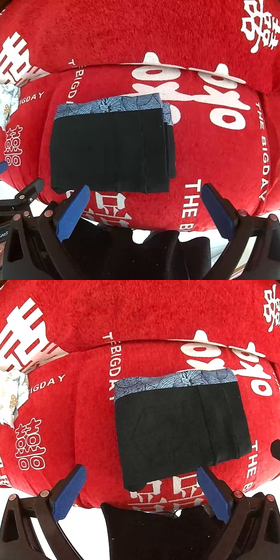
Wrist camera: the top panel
Question: What distance separates pixel [150, 119] from the camera (centimetres)? Round it. Answer in a sentence.
Answer: The depth of pixel [150, 119] is 25 centimeters.

Question: Give me the range from the camera to pixel [175, 96]. Report lengths in centimetres. Round it. Answer in a sentence.
Answer: Along the camera's viewing axis, pixel [175, 96] is 32 centimeters out.

Question: Estimate depth: pixel [138, 54]. Report lengths in centimetres. Round it. Answer in a sentence.
Answer: In camera coordinates, pixel [138, 54] has a depth of 30 centimeters.

Question: Depth-wise, which is further back, pixel [102, 134] or pixel [87, 62]? Answer in a sentence.
Answer: In terms of distance to the camera, between pixel [102, 134] and pixel [87, 62] the larger belongs to pixel [87, 62].

Question: Compare the depth of pixel [178, 37] and pixel [51, 74]. Which is farther? Answer in a sentence.
Answer: Checking pixel [178, 37] against pixel [51, 74], the farther from the camera turns out to be pixel [51, 74].

Question: What is the true 3D distance from pixel [178, 37] to pixel [102, 134] (centimetres)? Round it. Answer in a sentence.
Answer: The estimated distance from pixel [102, 134] to pixel [178, 37] is 28 centimeters.

Question: What is the true 3D distance from pixel [138, 54] to pixel [175, 96] (centimetres)? Round it. Answer in a sentence.
Answer: In the real scene, pixel [138, 54] and pixel [175, 96] are separated by 15 centimeters, point to point.

